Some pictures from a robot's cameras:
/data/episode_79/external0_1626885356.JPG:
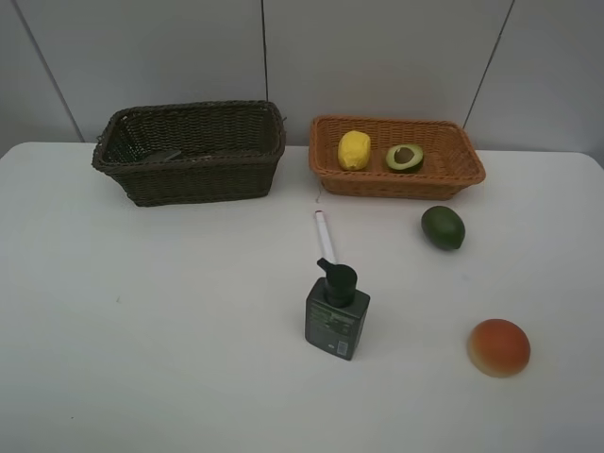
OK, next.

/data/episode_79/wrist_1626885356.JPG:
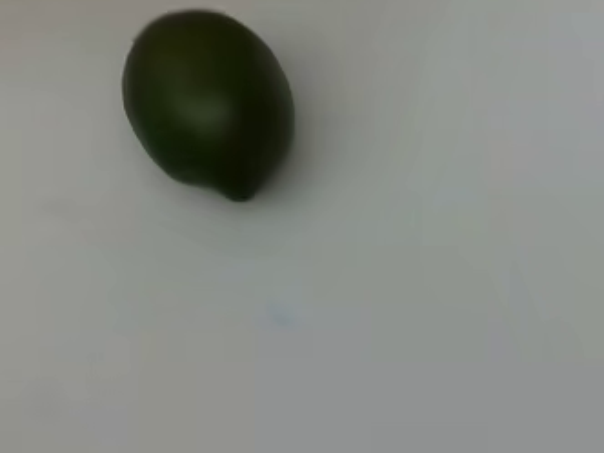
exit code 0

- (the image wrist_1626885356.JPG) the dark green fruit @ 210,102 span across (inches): 2.6
